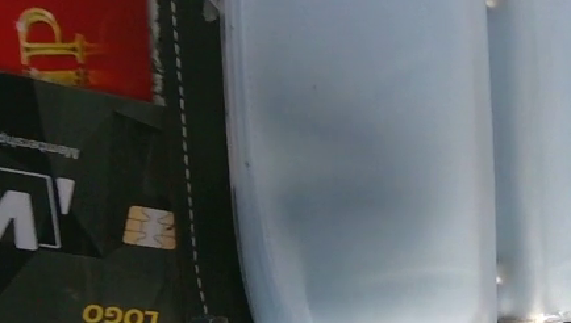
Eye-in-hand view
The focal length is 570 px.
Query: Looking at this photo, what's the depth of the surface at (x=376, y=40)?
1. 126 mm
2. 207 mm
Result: 1
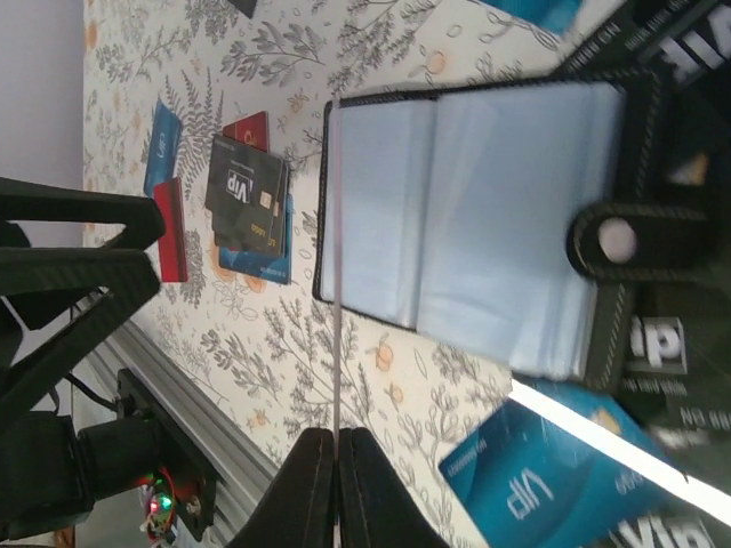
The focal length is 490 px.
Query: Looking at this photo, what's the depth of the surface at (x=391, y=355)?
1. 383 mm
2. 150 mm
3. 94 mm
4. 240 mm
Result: 4
